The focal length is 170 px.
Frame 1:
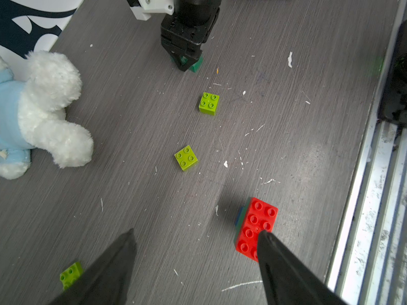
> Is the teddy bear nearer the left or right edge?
Left
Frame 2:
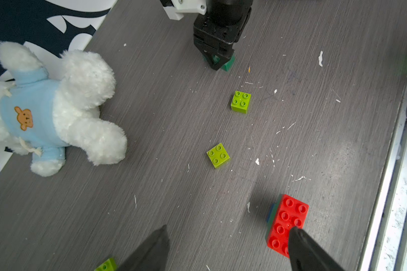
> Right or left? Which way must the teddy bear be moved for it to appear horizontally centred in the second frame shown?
Right
